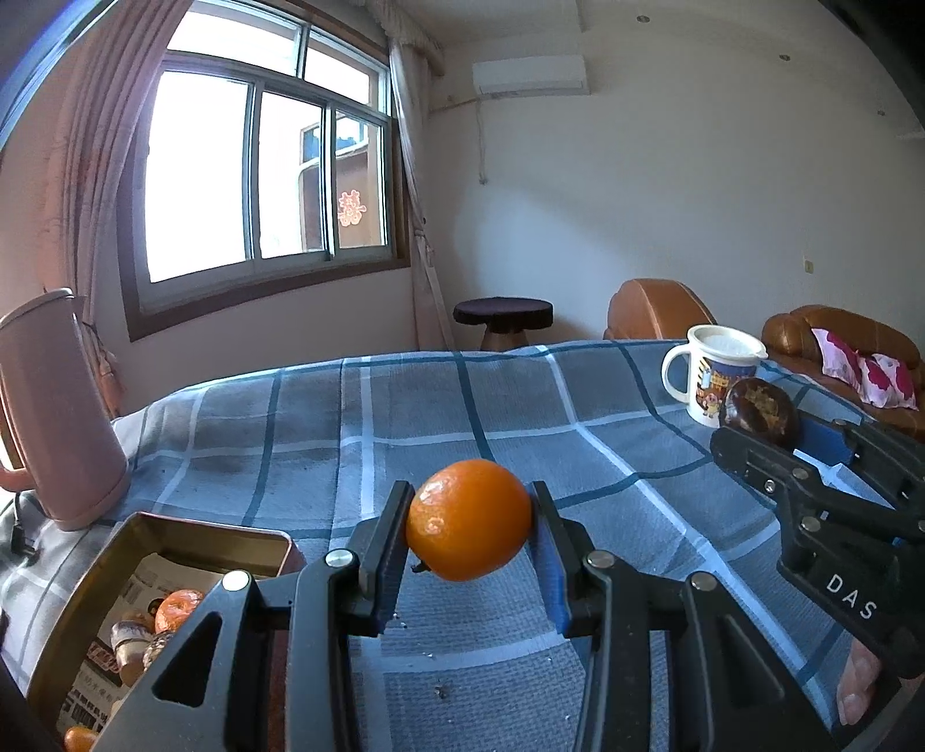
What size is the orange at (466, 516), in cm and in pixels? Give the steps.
Physical span ≈ 3.4 cm
Edges: (428, 478), (510, 560)
Span in pixels = sqrt((510 - 428)^2 + (560 - 478)^2) = 116 px
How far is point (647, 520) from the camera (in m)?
0.217
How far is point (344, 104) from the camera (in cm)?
137.4
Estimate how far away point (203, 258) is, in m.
0.985
